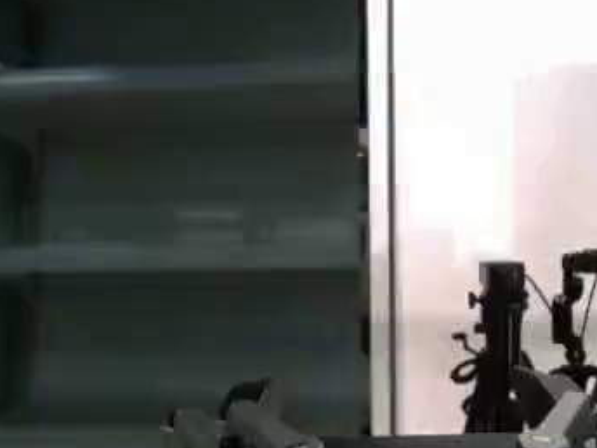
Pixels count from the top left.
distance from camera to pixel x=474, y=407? Approximately 1121 millimeters.
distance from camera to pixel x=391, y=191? Approximately 1483 millimeters.
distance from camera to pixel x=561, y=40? Approximately 1515 millimeters.
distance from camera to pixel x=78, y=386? Approximately 1499 millimeters.
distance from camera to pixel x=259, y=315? Approximately 1412 millimeters.
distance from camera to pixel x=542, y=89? Approximately 1513 millimeters.
